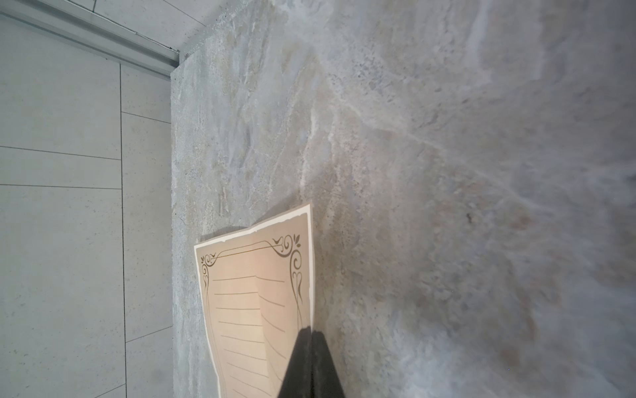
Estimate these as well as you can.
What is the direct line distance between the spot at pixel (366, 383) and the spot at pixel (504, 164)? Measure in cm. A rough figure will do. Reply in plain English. The Euclidean distance from the spot at pixel (366, 383) to the spot at pixel (504, 164) measures 11 centimeters.
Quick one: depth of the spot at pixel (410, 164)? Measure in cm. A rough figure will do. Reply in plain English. The camera is separated from the spot at pixel (410, 164) by 10 centimeters.
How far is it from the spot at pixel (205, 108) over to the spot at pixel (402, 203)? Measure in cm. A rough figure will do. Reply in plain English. The distance of the spot at pixel (205, 108) from the spot at pixel (402, 203) is about 21 centimeters.
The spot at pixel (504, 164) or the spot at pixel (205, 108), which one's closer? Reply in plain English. When the spot at pixel (205, 108) and the spot at pixel (504, 164) are compared by distance to the camera, the closer is the spot at pixel (504, 164).
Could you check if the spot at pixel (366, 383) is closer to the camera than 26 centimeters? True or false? true
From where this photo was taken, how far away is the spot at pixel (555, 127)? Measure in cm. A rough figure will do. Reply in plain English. The spot at pixel (555, 127) sits 7 centimeters from the camera.
